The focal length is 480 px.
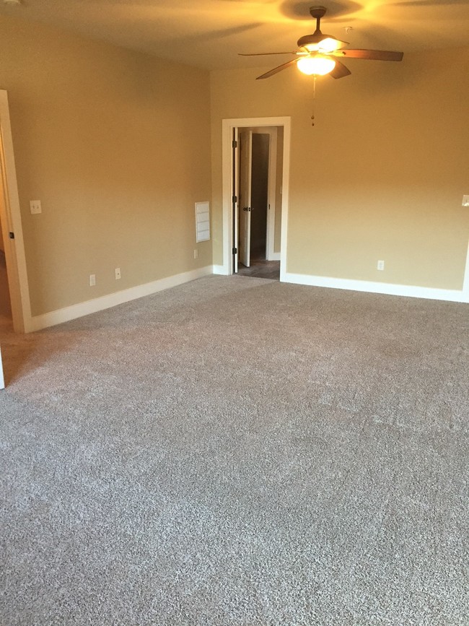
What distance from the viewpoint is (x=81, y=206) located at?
4.88 meters

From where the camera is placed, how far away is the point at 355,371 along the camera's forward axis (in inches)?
146

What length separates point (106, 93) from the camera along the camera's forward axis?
16.2 ft

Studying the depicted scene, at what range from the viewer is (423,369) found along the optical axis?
12.3 feet

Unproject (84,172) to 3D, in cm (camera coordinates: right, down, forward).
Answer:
(-153, -143, 484)

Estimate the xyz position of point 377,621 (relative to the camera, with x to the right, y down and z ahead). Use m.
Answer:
(0.50, 1.07, 1.65)

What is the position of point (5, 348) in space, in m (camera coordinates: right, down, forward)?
(-1.99, 0.31, 4.14)

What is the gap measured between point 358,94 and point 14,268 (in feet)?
14.0

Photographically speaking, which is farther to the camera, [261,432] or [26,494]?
[261,432]

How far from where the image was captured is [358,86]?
5.57 metres

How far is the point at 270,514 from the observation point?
2170 mm

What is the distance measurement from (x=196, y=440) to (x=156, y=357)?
1.34m

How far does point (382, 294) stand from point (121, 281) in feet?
10.4

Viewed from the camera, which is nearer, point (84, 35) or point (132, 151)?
point (84, 35)

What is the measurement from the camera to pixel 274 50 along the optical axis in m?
5.12

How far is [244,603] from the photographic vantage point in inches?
67.7

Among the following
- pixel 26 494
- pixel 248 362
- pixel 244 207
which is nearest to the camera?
pixel 26 494

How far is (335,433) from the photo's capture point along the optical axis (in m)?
2.83

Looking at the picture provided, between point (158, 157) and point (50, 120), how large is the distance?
5.10 ft

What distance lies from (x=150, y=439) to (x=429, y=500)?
151 centimetres

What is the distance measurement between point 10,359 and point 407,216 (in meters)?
4.55

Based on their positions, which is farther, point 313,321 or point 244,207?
point 244,207

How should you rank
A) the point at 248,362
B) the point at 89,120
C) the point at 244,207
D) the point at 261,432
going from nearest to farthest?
the point at 261,432
the point at 248,362
the point at 89,120
the point at 244,207
